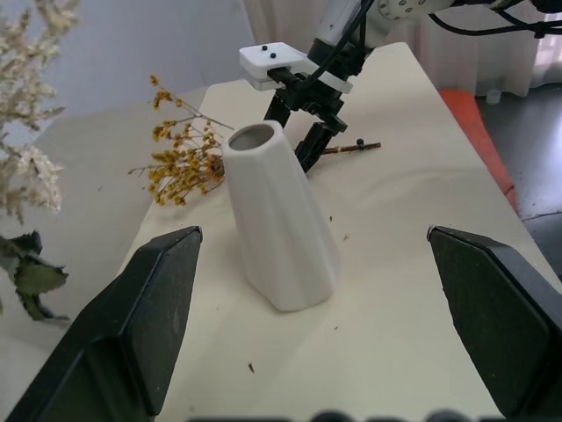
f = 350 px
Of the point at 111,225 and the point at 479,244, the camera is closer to the point at 479,244.
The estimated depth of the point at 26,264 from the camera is 14 cm.
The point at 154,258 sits 7 cm from the camera.
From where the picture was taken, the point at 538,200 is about 119 cm away.
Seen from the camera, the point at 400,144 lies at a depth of 41 cm.
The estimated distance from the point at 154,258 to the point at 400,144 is 39 cm.
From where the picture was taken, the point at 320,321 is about 27 cm away.
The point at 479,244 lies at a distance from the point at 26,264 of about 17 cm.
